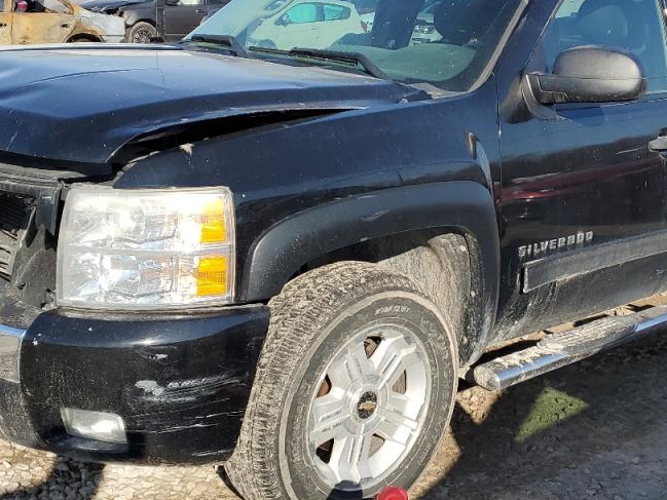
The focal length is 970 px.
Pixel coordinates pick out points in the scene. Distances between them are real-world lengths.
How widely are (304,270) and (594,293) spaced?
56.1 inches

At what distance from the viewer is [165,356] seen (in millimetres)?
2561

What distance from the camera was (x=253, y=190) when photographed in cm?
264

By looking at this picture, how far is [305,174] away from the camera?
274cm

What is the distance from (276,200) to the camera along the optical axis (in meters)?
2.69

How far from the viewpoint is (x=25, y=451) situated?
365cm

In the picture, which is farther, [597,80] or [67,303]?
[597,80]

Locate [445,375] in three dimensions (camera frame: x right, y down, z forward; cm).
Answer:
(37, 41, 322)

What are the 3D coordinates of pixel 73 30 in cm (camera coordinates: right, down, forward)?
(-391, -333, 1479)

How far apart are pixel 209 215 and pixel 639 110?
77.9 inches

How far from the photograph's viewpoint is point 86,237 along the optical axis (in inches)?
102

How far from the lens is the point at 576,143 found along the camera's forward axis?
137 inches

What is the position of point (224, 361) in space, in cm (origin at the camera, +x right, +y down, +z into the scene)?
(-29, 30, 264)

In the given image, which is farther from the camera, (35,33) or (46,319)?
(35,33)

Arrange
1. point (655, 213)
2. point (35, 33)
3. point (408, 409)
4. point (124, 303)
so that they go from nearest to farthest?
point (124, 303) < point (408, 409) < point (655, 213) < point (35, 33)

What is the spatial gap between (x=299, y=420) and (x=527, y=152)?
1.23 m

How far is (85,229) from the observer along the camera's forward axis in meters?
2.60

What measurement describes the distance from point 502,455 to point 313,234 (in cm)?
146

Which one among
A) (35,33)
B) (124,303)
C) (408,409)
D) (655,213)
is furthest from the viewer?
(35,33)

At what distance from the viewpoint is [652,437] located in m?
3.92

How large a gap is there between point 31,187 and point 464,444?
6.49 ft

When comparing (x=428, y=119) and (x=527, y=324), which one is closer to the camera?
(x=428, y=119)

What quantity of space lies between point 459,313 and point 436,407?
0.35 metres
